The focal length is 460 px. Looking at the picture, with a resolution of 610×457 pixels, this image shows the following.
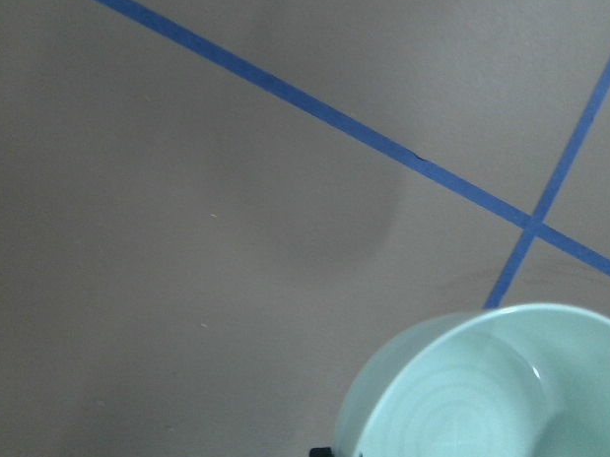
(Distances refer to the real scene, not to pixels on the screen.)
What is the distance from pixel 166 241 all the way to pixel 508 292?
0.240m

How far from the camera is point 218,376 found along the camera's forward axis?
30.6cm

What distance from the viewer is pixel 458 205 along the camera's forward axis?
31.6 cm

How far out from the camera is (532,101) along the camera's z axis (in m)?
0.315

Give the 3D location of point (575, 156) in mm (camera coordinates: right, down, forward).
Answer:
(191, -51, 324)

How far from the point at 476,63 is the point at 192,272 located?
0.767ft

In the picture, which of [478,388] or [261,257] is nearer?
[478,388]

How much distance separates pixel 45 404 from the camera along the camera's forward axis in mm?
290

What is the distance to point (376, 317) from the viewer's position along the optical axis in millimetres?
317

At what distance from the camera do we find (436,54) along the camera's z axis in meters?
0.303

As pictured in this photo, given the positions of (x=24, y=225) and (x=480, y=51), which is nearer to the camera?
(x=24, y=225)

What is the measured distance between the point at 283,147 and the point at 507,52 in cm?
16.5

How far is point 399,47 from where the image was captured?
29.9 centimetres

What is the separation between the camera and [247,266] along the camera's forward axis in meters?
0.301

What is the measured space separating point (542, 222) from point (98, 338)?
31.2 centimetres

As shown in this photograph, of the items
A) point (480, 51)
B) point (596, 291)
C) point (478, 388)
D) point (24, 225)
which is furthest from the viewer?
point (596, 291)

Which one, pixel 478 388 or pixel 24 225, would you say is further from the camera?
pixel 24 225

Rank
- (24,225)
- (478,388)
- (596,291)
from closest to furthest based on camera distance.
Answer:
(478,388), (24,225), (596,291)

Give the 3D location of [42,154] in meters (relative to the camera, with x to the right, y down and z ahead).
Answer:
(-0.159, -0.045, 0.276)

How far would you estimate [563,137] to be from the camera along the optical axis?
32.1 centimetres

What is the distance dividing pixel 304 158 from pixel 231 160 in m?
0.047

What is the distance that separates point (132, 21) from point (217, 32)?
0.050 metres

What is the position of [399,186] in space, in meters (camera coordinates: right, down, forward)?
(0.064, -0.028, 0.309)
